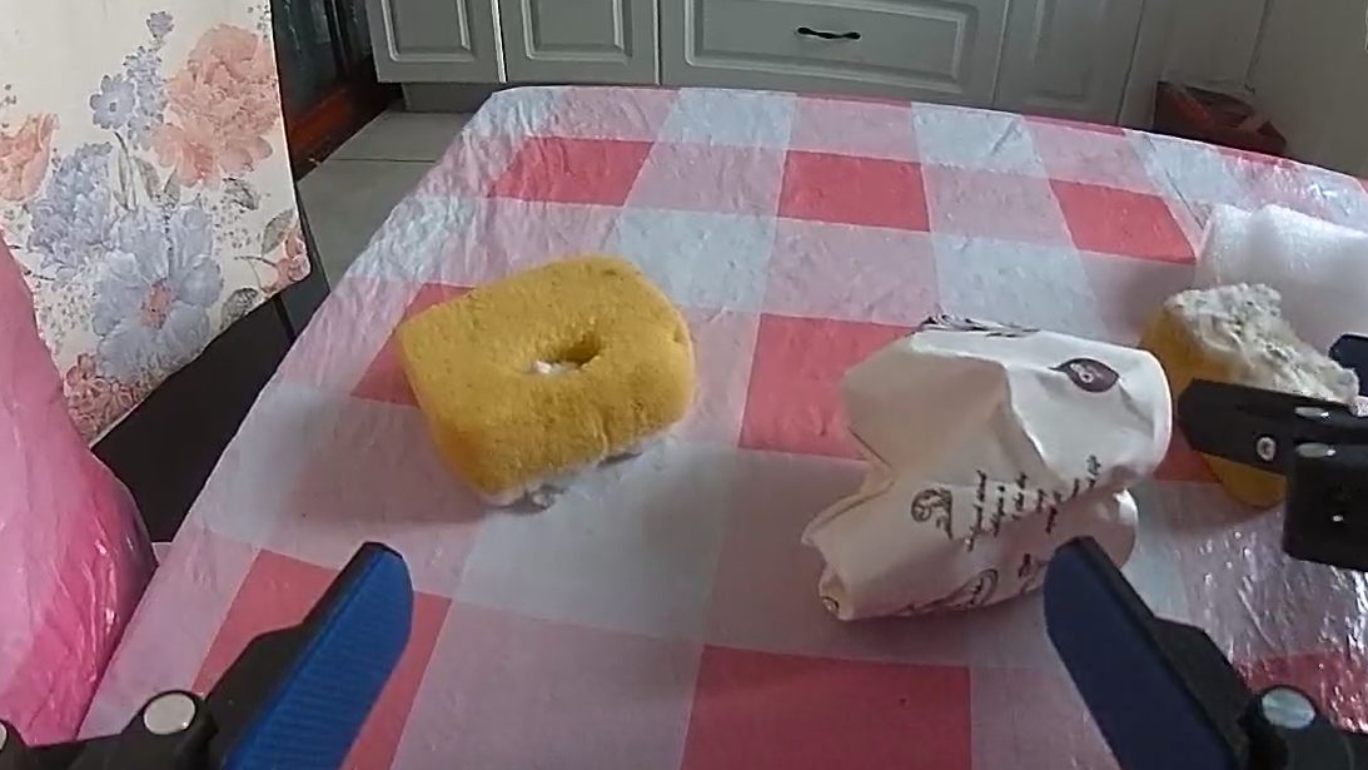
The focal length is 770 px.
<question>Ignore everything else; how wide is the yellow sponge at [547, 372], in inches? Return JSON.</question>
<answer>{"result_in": 2.6}</answer>
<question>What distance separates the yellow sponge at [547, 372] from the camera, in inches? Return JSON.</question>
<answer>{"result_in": 6.9}</answer>
